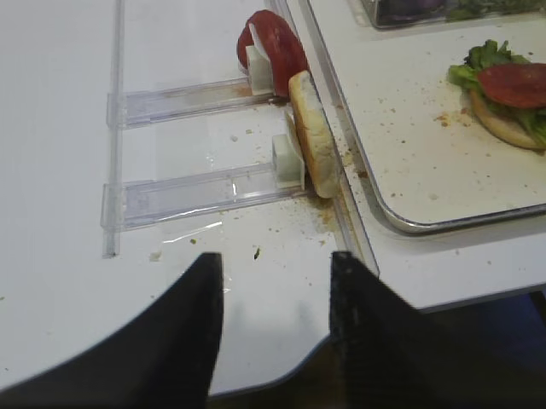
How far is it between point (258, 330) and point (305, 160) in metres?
0.132

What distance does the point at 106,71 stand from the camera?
0.461m

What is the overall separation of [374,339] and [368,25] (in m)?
0.458

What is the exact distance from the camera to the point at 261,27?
0.382m

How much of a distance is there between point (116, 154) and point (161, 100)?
7.6 centimetres

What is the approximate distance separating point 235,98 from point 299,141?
0.139 meters

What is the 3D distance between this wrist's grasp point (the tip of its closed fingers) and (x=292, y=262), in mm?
213

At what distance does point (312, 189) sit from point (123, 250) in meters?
0.165

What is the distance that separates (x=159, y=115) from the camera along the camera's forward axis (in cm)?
42.3

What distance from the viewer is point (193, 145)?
40.2cm

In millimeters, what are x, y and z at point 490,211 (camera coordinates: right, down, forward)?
(173, 21, 337)

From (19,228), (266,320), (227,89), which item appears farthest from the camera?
(227,89)

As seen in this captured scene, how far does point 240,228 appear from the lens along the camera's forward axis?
350 millimetres

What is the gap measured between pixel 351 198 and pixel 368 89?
0.425 ft

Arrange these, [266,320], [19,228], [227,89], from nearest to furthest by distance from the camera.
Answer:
[266,320] < [19,228] < [227,89]

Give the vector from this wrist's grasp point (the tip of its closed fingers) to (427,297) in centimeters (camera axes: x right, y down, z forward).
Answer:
(11.2, 5.5, 18.9)

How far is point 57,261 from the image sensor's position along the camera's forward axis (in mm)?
339

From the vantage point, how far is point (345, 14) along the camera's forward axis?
488 mm

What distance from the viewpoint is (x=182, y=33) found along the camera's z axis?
19.32 inches

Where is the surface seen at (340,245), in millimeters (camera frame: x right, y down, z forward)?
(54, 49, 338)

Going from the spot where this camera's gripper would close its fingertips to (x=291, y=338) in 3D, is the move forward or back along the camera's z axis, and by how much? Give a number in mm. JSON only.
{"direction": "forward", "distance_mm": 178}

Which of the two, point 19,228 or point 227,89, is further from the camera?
point 227,89

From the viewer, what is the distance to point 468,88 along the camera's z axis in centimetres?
40.7

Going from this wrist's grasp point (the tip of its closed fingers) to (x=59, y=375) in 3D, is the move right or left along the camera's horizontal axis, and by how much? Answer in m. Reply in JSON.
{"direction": "left", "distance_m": 0.032}

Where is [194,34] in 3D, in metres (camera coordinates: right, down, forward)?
(-0.093, -0.176, 0.491)

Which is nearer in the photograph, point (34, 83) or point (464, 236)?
point (464, 236)

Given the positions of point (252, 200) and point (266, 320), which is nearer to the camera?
point (266, 320)
